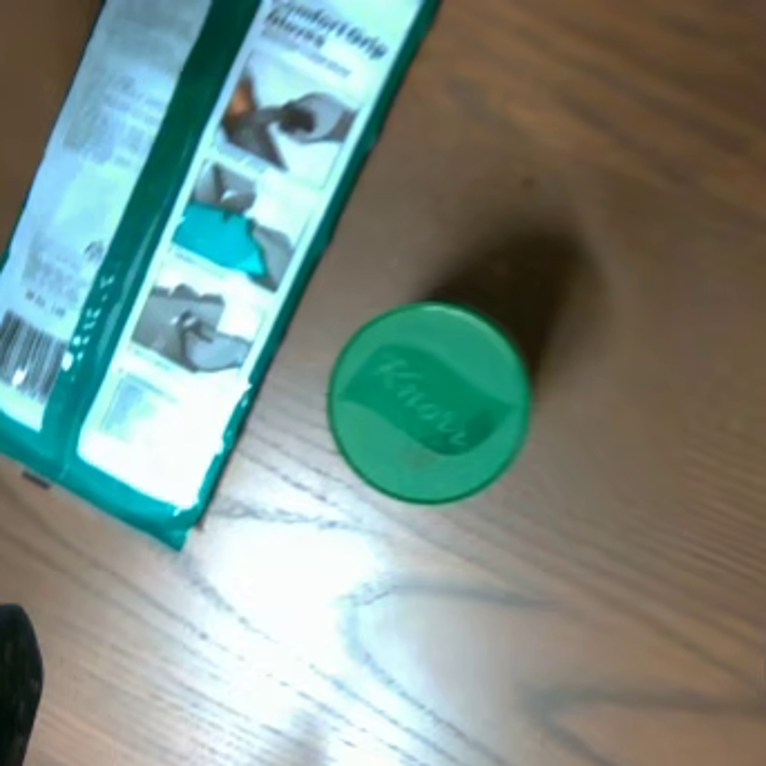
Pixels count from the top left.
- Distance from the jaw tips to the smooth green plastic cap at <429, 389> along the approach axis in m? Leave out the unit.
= 0.140
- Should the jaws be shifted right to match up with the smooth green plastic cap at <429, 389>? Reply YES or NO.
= YES.
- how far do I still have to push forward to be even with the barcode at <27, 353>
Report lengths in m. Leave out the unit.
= 0.234
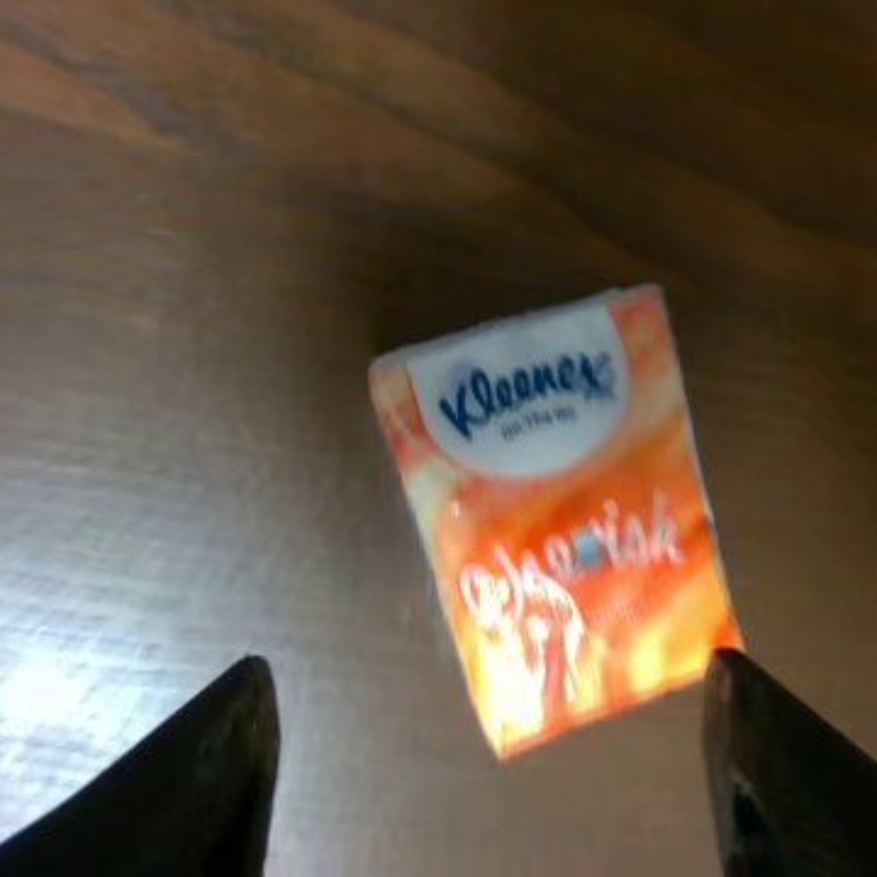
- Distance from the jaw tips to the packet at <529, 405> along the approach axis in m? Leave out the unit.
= 0.050
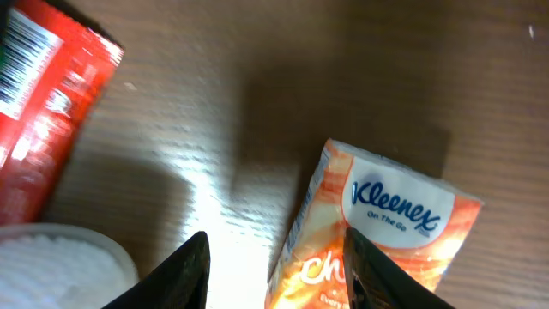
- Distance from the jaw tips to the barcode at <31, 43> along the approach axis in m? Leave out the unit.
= 0.028
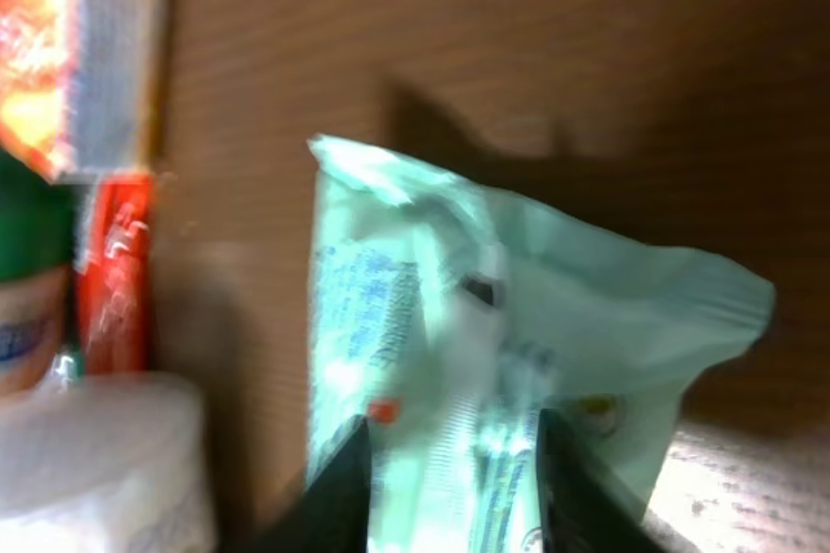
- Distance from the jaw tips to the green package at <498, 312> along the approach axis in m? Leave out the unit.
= 0.008
